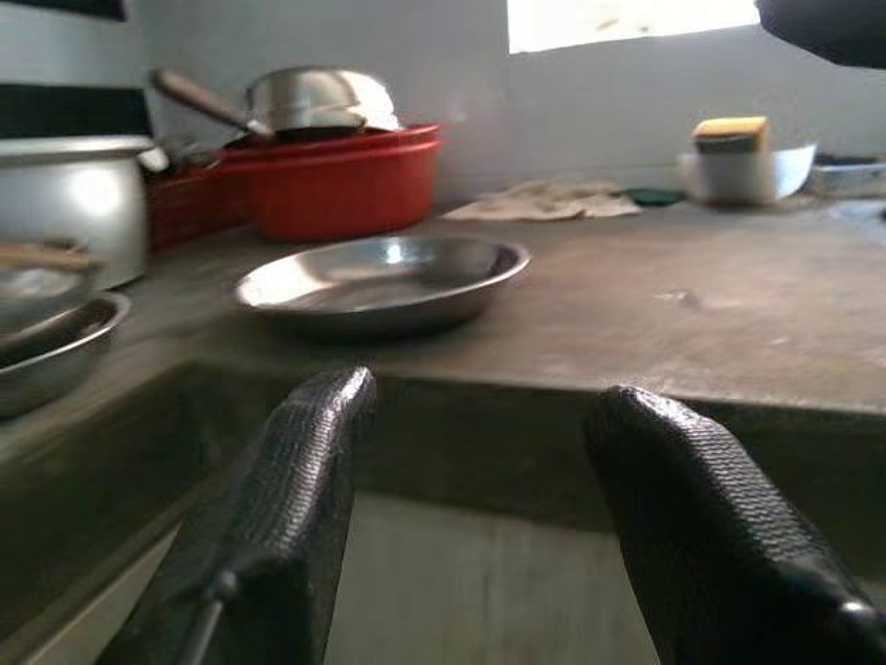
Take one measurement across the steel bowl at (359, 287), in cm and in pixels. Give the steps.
True size: about 16.1 cm
Edge pixels: (235, 292), (505, 283)
Size in the image = sqrt((505 - 235)^2 + (292 - 283)^2) = 270 px
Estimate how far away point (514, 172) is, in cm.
79.1
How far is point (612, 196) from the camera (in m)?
0.694
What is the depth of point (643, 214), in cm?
61.0
